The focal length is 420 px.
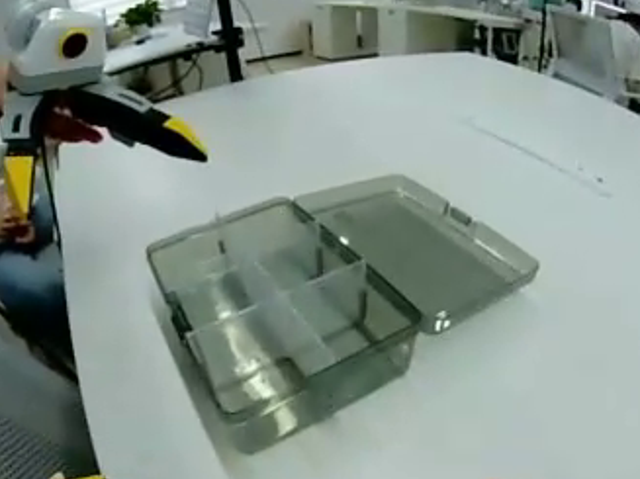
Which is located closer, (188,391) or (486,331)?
(188,391)

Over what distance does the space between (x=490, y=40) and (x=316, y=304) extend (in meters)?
4.012

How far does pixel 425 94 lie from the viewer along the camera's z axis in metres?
0.736

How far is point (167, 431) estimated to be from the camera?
20.9 cm

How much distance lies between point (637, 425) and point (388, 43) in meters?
4.167

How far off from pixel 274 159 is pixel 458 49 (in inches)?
164.68

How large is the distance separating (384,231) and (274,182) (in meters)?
0.176

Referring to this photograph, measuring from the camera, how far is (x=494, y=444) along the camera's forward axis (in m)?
0.193

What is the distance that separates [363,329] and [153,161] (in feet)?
1.356

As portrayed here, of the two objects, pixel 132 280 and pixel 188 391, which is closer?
pixel 188 391

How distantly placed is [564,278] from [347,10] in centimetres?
484.9

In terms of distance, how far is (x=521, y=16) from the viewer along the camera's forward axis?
132.90 inches

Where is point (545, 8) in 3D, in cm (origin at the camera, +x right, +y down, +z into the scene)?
(197.3, -211.0, 285.0)

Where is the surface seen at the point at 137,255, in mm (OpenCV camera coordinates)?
(-166, 11, 354)

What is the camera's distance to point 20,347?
0.697ft

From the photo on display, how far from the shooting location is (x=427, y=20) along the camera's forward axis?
11.701ft

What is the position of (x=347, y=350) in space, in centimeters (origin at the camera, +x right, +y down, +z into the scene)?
(1.8, 6.9, 25.3)

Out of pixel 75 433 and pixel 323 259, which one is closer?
pixel 75 433

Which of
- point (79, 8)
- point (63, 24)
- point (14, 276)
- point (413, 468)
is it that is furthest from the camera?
point (79, 8)

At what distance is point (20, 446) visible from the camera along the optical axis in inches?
6.60

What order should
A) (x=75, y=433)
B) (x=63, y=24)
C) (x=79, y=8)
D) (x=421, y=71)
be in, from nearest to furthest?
(x=75, y=433)
(x=63, y=24)
(x=421, y=71)
(x=79, y=8)

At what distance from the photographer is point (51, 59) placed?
0.809 feet

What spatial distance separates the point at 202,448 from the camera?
200 millimetres
